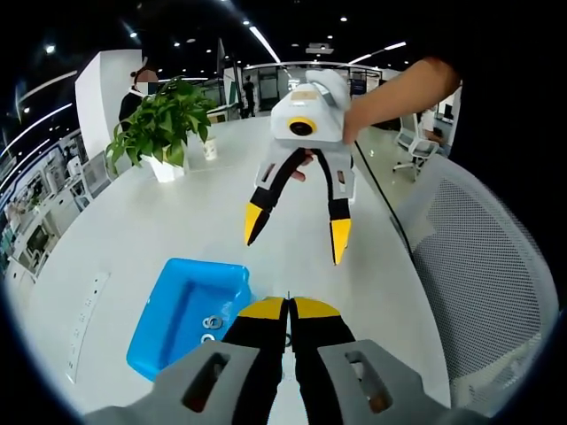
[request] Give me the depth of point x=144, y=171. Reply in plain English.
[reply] The depth of point x=144, y=171 is 0.703 m.
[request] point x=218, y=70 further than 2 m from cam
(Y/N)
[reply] N.
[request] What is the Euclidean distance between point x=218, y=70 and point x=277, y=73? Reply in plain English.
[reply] Going straight from point x=218, y=70 to point x=277, y=73 covers 4.503 m.
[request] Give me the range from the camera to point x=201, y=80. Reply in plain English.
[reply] Measured from the camera, point x=201, y=80 is 4.024 m away.
